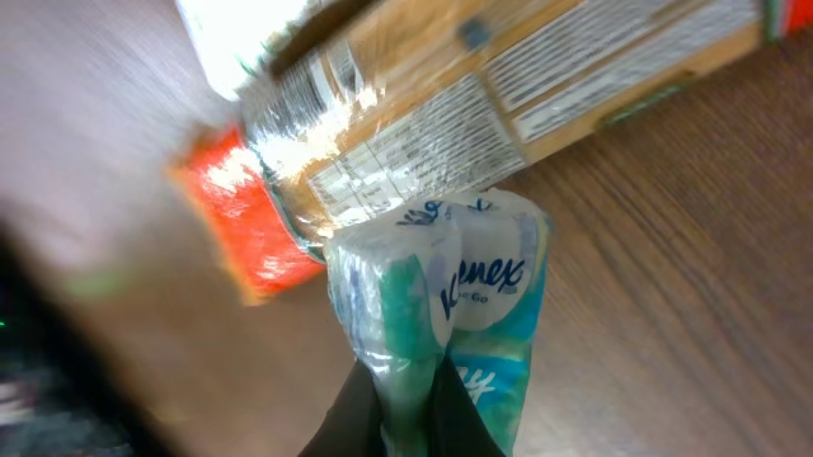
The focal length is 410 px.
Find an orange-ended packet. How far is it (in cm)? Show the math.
Position in the image: (219, 175)
Edges: (203, 146), (286, 287)
Size in the image = sqrt((286 - 203)^2 + (287 - 146)^2) = 164 px
Actual size: about 7.9 cm
Distance = focal length * actual size / size in the image = 410 * 7.9 / 164 = 19.8 cm
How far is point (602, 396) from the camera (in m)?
0.190
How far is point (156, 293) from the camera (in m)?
0.274
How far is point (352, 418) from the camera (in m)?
0.065
